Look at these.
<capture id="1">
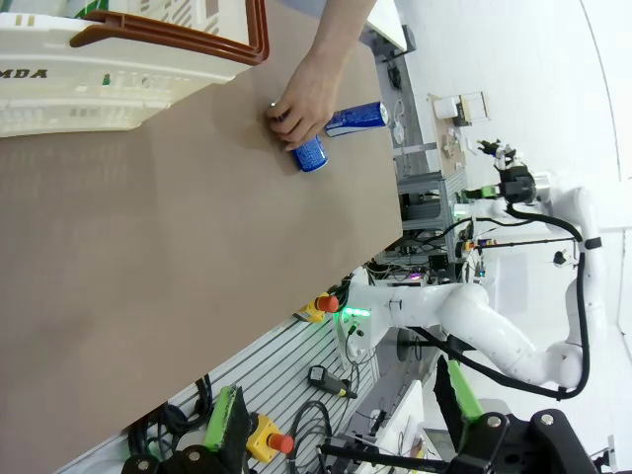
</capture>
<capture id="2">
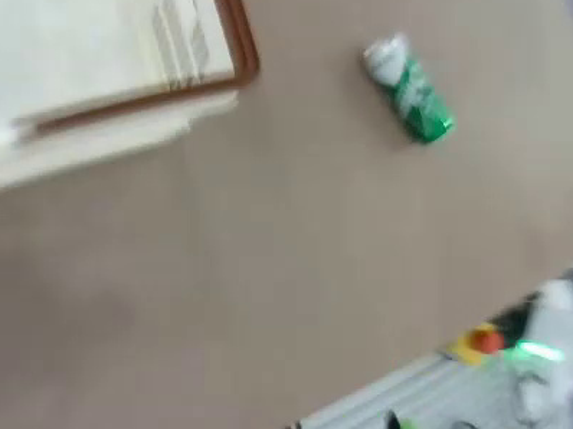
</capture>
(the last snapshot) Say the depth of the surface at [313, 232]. 61.4 cm or so.
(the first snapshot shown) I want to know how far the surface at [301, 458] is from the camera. I'd estimate 81.5 cm.
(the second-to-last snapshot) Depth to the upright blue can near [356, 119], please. Depth: 74.9 cm.
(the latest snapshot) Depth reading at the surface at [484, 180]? It's about 79.0 cm away.
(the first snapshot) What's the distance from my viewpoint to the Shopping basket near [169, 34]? Approximately 17.9 cm.
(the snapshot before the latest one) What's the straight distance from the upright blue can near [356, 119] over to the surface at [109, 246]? The distance is about 57.6 cm.
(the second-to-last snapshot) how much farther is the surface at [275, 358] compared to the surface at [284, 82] About 11.8 cm.
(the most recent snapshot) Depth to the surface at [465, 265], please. The depth is 76.6 cm.
